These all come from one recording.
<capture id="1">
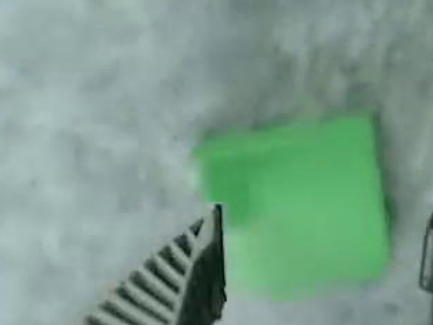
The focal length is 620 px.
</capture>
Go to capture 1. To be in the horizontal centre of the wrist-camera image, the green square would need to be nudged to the left.
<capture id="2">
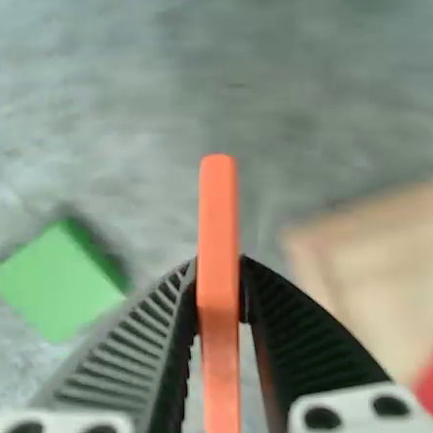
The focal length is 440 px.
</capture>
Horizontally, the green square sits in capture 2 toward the left.
